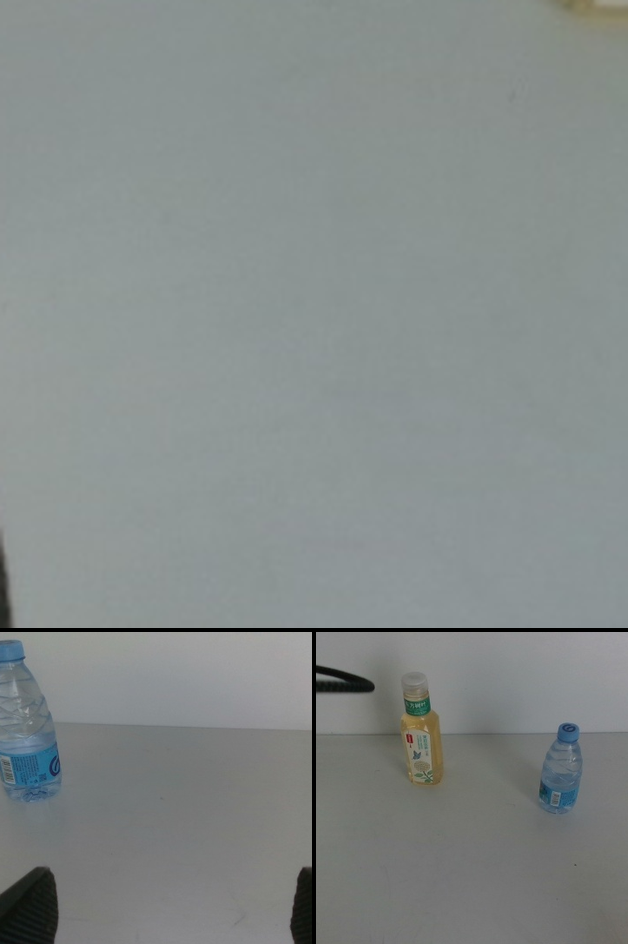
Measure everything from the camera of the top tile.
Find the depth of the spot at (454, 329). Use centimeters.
39.0 centimeters

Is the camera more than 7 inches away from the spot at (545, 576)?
yep

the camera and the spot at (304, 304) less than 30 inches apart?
yep

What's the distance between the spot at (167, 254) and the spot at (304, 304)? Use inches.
1.7 inches

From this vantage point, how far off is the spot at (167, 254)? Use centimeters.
41.1 centimeters

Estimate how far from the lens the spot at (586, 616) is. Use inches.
13.9 inches

